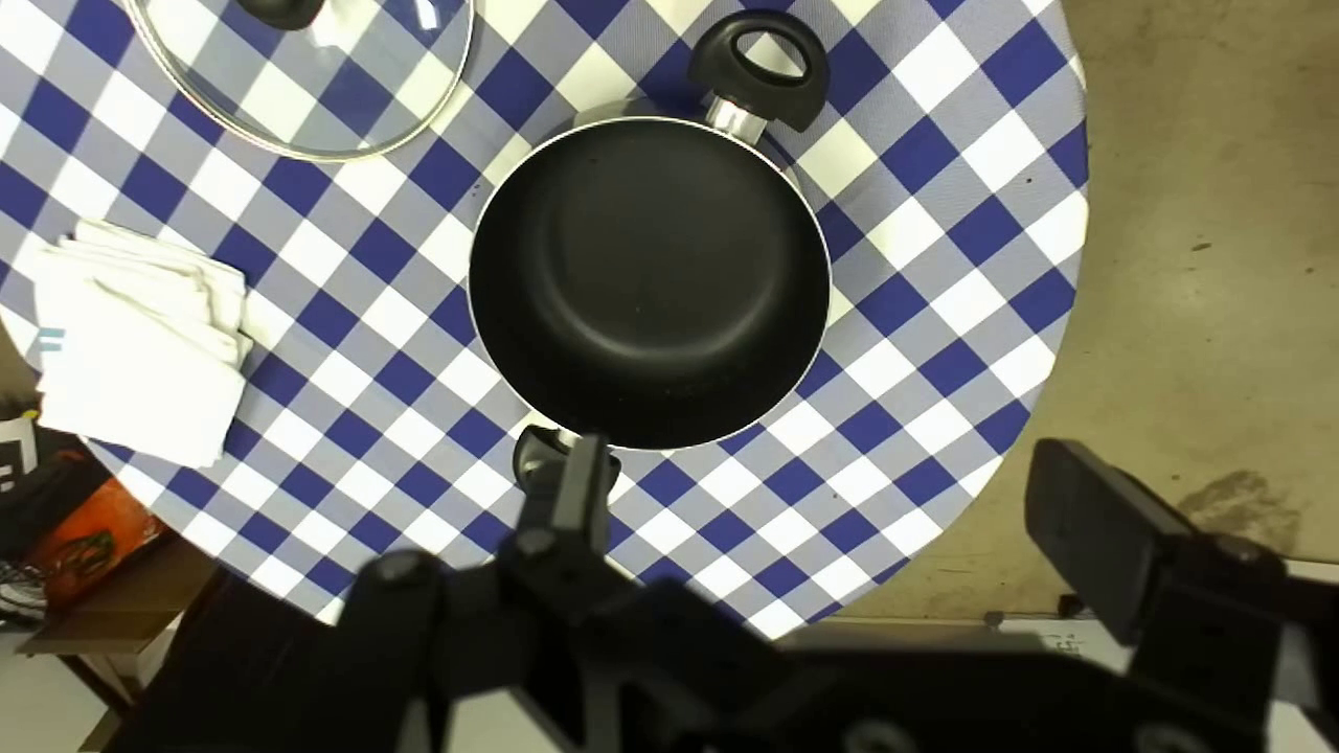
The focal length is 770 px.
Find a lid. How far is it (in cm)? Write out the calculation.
Pixel: (322, 76)
Endpoints: (174, 80), (457, 80)
Size in pixels = 457 - 174 = 283 px
Real size ≈ 20.8 cm
Distance from the camera = focal length × real size / size in pixels = 770 × 20.8 / 283 = 56.6 cm
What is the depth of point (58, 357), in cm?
64.8
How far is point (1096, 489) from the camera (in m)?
0.137
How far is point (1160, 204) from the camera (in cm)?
131.5
